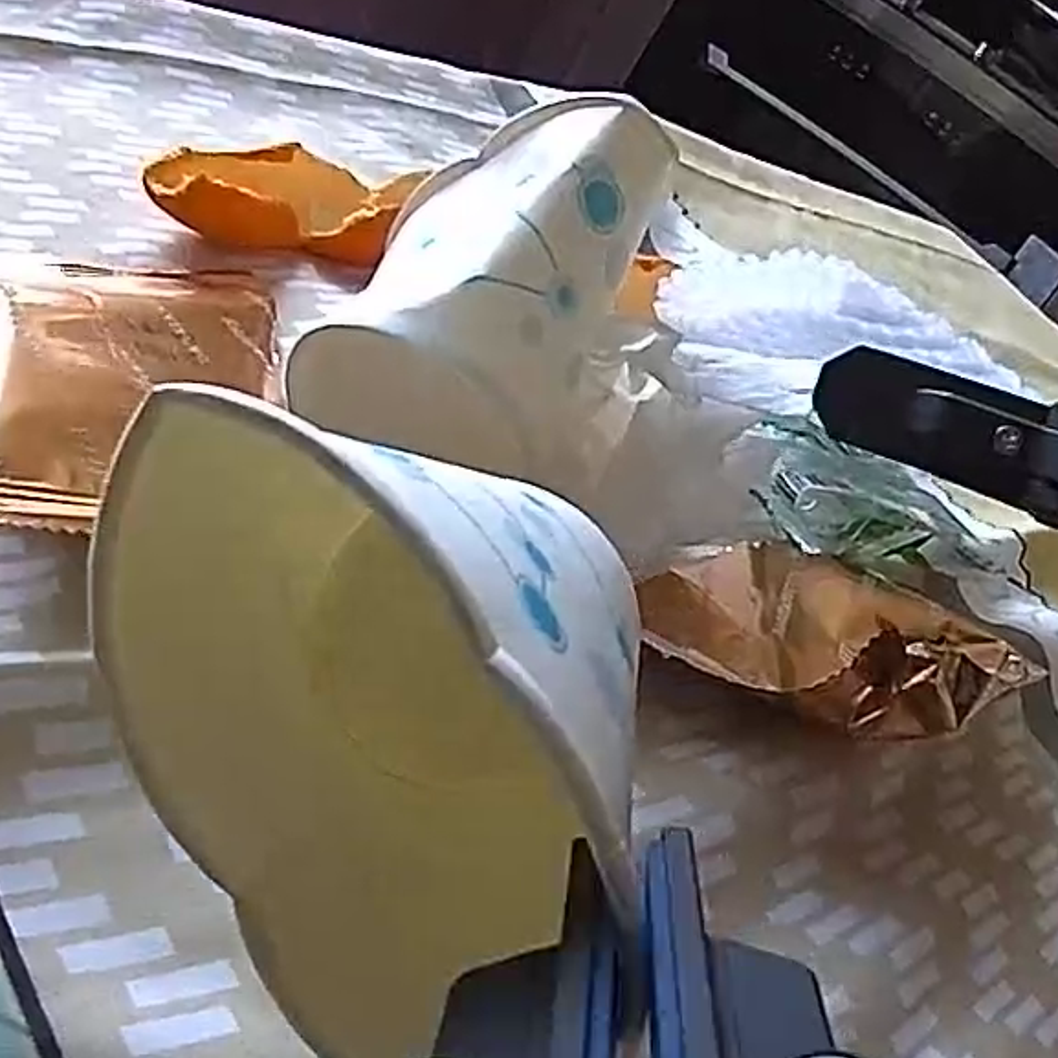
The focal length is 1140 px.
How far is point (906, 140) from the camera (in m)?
1.631
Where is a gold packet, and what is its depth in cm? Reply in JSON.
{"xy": [868, 659], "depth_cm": 23.2}
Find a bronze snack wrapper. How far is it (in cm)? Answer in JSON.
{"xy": [74, 343], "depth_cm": 18.5}
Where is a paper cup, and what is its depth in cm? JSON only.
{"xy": [369, 666], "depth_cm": 14.0}
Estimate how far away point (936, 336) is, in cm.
28.7
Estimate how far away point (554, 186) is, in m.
0.210
